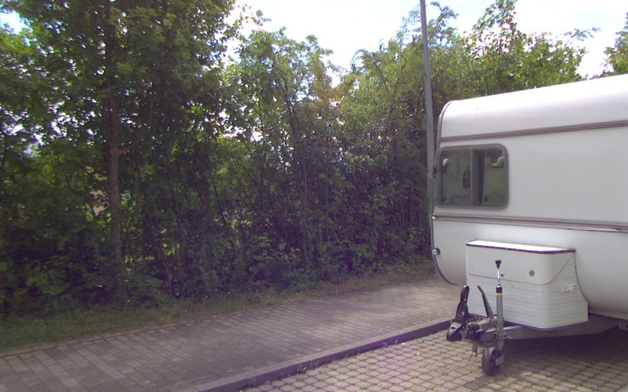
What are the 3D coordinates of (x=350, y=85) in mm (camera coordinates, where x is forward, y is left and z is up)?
(9610, -688, 1995)

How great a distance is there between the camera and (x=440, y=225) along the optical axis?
5.46 meters

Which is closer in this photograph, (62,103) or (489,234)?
(489,234)

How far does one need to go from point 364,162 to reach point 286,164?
1366 mm

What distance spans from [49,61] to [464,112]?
4.93 meters

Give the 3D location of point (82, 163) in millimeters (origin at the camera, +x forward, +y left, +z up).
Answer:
(6820, 3045, 414)

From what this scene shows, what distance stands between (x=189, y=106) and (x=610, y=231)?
5.31m

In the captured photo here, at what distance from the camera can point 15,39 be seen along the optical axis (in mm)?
6453

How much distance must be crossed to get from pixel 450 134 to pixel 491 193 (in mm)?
761

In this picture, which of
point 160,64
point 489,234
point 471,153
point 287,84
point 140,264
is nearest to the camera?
point 489,234

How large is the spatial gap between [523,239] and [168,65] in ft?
13.8

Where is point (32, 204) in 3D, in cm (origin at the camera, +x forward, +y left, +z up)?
(575, 311, -9)

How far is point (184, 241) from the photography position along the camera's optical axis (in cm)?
691

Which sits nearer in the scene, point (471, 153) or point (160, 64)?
point (471, 153)

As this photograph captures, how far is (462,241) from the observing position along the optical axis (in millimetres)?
5263

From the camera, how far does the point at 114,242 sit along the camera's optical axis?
6259 millimetres

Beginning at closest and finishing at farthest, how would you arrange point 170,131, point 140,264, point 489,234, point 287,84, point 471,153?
1. point 489,234
2. point 471,153
3. point 140,264
4. point 170,131
5. point 287,84

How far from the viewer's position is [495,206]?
197 inches

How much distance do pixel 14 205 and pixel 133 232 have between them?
1850mm

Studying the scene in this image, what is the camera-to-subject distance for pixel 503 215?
16.0 ft

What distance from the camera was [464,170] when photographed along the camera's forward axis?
5.37 m

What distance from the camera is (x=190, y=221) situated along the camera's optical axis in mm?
7935
